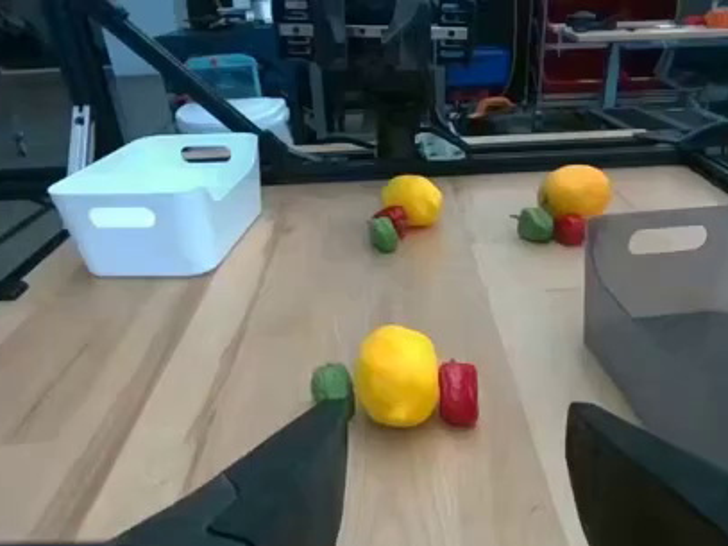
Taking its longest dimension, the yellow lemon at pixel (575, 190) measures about 7 cm.
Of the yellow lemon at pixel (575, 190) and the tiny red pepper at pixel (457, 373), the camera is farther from the yellow lemon.
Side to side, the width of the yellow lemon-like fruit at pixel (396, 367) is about 5 cm.
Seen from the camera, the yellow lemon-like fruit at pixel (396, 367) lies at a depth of 31 cm.
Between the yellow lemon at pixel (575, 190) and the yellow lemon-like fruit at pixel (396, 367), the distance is 32 cm.
